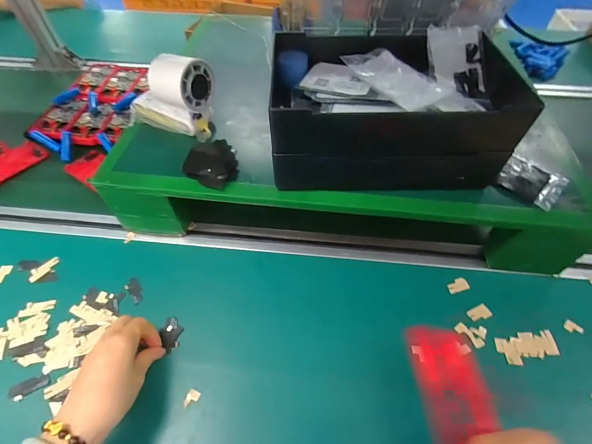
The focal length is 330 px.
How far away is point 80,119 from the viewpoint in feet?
1.969

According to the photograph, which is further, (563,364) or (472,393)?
(563,364)

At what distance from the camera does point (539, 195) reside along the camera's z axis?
379mm

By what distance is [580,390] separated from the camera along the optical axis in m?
0.355

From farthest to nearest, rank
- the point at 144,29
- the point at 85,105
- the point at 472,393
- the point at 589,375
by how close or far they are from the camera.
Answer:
the point at 144,29
the point at 85,105
the point at 589,375
the point at 472,393

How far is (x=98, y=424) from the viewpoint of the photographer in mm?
274

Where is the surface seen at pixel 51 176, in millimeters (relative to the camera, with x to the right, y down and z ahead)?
(-441, -82, 587)

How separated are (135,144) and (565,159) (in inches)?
21.67

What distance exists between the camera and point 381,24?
0.394 m

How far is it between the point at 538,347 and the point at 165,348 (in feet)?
1.419

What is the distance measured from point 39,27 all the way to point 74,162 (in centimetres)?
37.5

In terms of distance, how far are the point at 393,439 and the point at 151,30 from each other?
1355 mm

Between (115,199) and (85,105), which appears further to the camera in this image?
(85,105)

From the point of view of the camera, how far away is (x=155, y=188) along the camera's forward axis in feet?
1.280

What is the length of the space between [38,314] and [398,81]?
1.672ft

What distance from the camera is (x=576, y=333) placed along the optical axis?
1.267ft

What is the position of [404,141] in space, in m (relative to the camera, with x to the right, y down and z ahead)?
(0.127, -0.095, 0.381)

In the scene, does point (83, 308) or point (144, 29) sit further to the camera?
point (144, 29)

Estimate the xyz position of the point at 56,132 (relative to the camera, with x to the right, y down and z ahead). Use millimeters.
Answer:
(-422, -157, 576)

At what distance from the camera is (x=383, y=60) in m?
0.383

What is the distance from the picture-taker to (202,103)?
41.4 centimetres

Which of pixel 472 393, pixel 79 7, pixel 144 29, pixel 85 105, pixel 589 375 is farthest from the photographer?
pixel 144 29

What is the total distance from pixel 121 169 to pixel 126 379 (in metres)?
0.235
